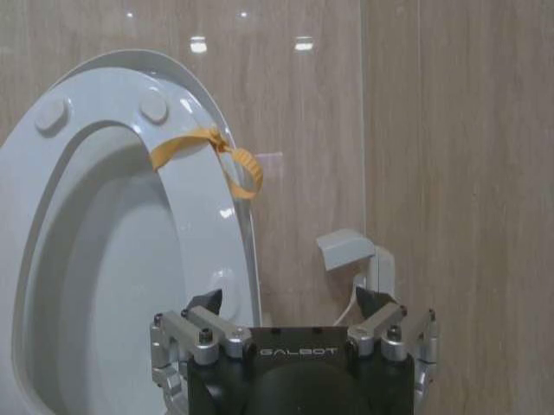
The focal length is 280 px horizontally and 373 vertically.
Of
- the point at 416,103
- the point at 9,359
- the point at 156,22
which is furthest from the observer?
the point at 156,22

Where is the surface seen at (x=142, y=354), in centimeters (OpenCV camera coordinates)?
(-20.6, 16.2, 41.7)

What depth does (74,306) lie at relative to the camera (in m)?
0.40

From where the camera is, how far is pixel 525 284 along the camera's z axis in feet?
0.99

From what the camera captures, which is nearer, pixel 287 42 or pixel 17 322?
pixel 17 322

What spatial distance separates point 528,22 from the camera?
0.28 metres

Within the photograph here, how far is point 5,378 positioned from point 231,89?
0.56 meters

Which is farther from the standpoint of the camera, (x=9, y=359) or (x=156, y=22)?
(x=156, y=22)

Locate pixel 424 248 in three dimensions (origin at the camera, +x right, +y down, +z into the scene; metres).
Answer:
(0.257, 0.049, 0.489)

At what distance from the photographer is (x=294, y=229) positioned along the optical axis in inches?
27.53

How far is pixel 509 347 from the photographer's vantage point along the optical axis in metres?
0.33

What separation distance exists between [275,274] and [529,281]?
0.49m

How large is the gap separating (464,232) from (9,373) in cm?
59.0

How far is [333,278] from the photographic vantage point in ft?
2.29

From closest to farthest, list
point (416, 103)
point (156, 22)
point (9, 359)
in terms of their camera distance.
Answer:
point (9, 359) < point (416, 103) < point (156, 22)

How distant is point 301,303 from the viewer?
69.5 cm

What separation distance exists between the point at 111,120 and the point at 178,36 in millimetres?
390

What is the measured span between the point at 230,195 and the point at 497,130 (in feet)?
1.07

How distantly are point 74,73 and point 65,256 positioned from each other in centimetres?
21.5

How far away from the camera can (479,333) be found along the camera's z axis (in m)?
0.37

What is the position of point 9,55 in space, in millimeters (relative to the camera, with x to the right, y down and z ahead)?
(-613, -266, 631)

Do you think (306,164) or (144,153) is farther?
(306,164)

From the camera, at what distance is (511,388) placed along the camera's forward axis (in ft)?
1.06
